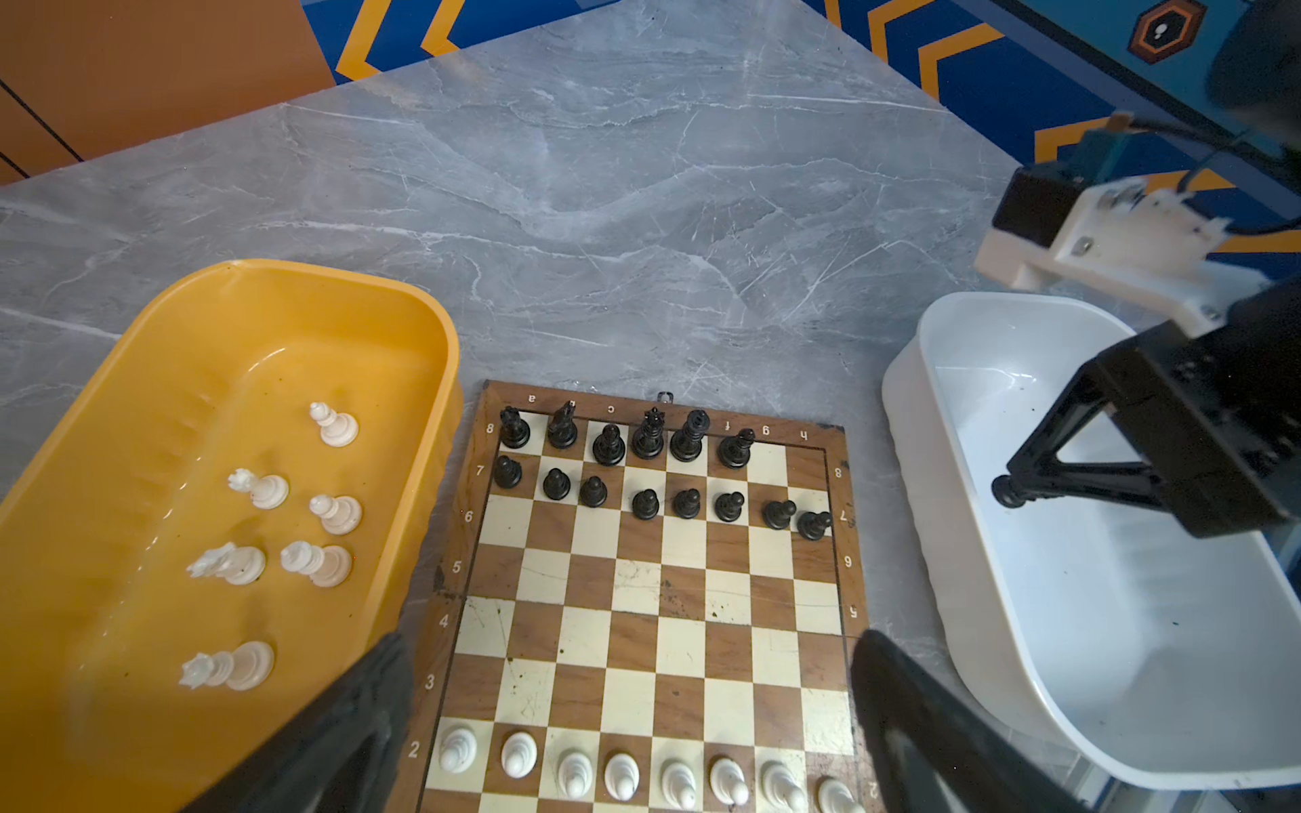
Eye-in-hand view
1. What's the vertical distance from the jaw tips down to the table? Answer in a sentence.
I'd estimate 17.5 centimetres.
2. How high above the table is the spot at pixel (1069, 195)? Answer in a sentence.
Its height is 16.6 centimetres.
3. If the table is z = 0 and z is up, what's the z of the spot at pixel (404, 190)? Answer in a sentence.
It's 0.0 centimetres up.
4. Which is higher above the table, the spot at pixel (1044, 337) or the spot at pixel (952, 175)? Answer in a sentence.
The spot at pixel (1044, 337) is higher.
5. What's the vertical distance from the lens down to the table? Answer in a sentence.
The camera is at 28.1 centimetres.
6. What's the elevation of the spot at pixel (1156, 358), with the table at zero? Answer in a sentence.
It's 16.5 centimetres up.
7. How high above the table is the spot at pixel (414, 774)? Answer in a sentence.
It's 1.6 centimetres up.
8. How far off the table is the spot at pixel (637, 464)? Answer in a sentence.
Its height is 1.5 centimetres.
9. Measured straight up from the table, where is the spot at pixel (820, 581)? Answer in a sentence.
Its height is 1.5 centimetres.
